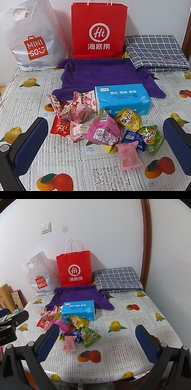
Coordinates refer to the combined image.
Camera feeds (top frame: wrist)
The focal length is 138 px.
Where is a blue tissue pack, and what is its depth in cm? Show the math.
Location: (123, 99)
Edge pixels: (96, 102), (150, 98)
Apparent span = √((150 - 96)² + (102 - 98)²) = 54 px
Real span ≈ 15.6 cm
Distance from the camera = focal length · real span / apparent span = 138 · 15.6 / 54 = 39.9 cm
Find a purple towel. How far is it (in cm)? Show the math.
Location: (99, 75)
Edge pixels: (61, 79), (152, 77)
Apparent span = √((152 - 61)² + (79 - 77)²) = 91 px
Real span ≈ 34.3 cm
Distance from the camera = focal length · real span / apparent span = 138 · 34.3 / 91 = 52.0 cm
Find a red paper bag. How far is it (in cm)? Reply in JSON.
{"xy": [98, 31], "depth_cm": 54.5}
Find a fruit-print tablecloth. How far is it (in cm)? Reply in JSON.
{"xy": [108, 176], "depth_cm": 24.8}
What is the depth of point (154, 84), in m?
0.488
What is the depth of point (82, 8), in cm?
47.5
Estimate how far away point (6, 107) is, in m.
0.374
